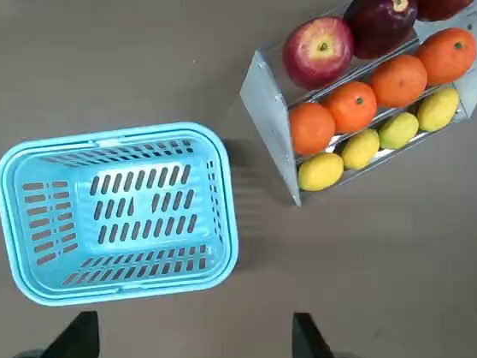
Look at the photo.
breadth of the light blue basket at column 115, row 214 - 31.9 cm
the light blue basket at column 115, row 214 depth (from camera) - 63.5 cm
